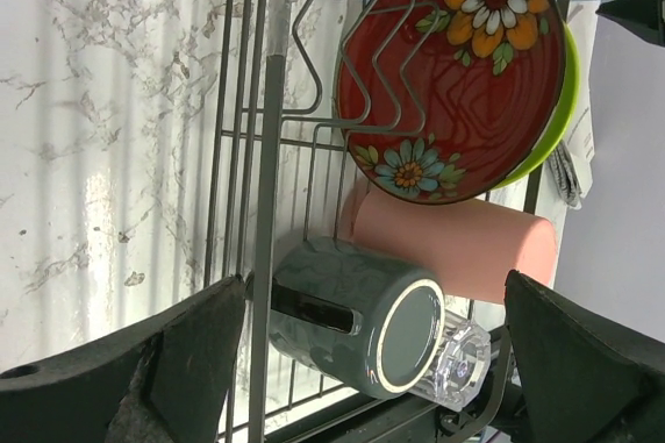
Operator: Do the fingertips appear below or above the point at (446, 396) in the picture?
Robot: Above.
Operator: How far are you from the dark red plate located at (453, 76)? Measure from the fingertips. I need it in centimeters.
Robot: 19 centimeters.
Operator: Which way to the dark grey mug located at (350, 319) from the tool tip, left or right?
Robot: Left.
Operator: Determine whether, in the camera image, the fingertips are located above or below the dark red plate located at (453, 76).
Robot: Below.
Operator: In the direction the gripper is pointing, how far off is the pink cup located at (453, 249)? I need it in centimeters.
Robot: 10 centimeters.
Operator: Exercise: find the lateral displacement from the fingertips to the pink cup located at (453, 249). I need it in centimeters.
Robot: 5 centimeters to the right.
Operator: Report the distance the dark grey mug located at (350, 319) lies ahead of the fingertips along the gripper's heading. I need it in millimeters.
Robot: 38 millimeters.
